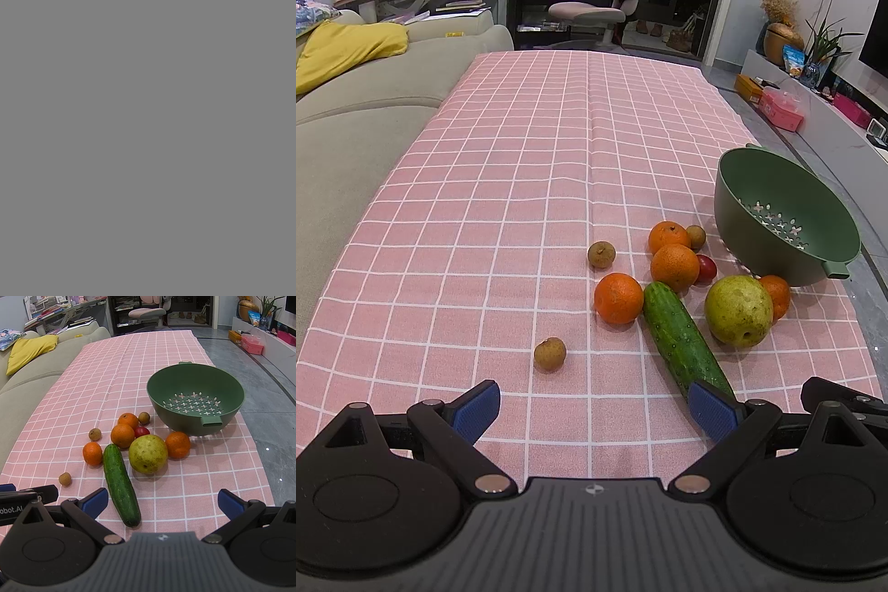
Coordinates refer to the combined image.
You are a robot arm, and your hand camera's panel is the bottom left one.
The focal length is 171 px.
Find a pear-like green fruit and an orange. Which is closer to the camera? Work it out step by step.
Pear-like green fruit: pixel (148, 453), depth ≈ 25.1 cm
Orange: pixel (178, 444), depth ≈ 28.7 cm
Compare the depths: 25.1 < 28.7
Answer: pear-like green fruit
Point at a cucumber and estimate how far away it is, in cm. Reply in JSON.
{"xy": [120, 485], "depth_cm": 24.7}
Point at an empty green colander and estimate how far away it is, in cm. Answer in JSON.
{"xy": [195, 387], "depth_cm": 40.7}
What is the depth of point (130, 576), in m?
0.038
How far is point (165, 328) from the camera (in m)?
1.908
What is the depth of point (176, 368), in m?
0.375
